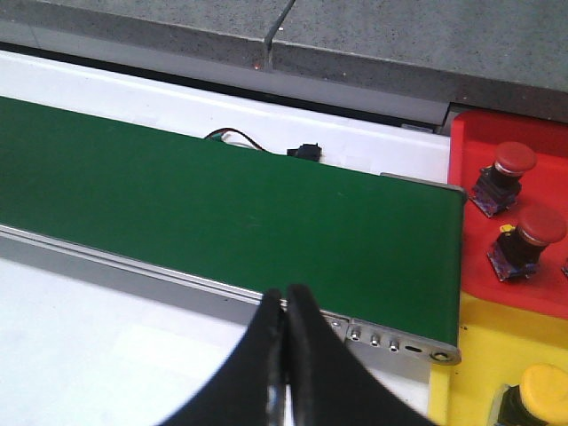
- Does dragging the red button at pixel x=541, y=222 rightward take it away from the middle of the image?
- Yes
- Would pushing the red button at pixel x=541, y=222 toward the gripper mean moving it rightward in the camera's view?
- No
